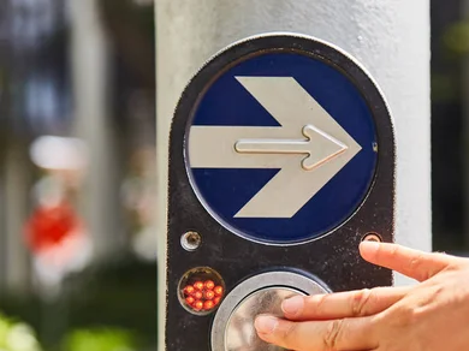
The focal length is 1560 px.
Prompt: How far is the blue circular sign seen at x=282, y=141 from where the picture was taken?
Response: 90.6 cm

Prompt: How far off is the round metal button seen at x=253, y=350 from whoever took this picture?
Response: 90.5 cm

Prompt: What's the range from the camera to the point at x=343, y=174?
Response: 91.5 cm

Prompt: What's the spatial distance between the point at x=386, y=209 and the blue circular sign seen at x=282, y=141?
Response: 7.4 cm

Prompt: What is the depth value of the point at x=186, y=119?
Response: 90.9 cm

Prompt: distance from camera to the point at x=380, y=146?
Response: 91.7 cm

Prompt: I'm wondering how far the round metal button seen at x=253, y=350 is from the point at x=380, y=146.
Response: 14.1 cm

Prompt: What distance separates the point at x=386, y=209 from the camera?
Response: 92.1 cm

